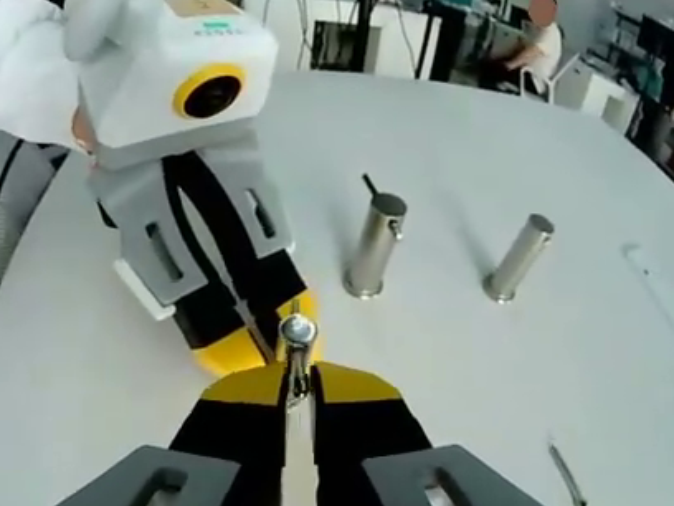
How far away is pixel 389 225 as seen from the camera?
17.4cm

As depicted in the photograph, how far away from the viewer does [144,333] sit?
168mm

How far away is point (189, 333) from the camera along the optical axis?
0.423ft

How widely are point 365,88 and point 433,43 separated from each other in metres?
1.685

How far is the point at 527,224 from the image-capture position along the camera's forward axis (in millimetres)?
195

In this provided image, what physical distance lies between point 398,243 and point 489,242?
0.279 ft

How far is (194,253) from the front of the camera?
13.5cm

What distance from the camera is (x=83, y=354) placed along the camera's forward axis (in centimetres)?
14.7

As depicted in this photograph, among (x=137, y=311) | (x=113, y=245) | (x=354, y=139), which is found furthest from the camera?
(x=354, y=139)

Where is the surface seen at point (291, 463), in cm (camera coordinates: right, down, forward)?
(-1.7, 9.7, 13.9)

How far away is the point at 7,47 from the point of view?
0.317 ft

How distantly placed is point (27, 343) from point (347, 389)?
0.183 meters

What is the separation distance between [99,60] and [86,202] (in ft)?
0.595

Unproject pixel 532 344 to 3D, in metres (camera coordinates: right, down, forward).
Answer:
(0.134, 0.065, 0.207)

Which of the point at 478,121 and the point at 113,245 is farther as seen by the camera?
the point at 478,121

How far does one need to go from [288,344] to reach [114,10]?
0.421 ft

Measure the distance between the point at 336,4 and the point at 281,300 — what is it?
74.47 inches

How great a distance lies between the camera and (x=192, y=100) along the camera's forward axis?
0.102 m

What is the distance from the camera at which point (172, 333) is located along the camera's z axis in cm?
17.2

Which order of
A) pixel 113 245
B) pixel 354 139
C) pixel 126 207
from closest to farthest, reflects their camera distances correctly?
1. pixel 126 207
2. pixel 113 245
3. pixel 354 139

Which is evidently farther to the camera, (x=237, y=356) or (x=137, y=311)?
(x=137, y=311)

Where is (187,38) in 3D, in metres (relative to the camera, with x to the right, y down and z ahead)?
(-0.043, -0.063, 0.082)

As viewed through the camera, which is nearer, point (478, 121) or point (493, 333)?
point (493, 333)
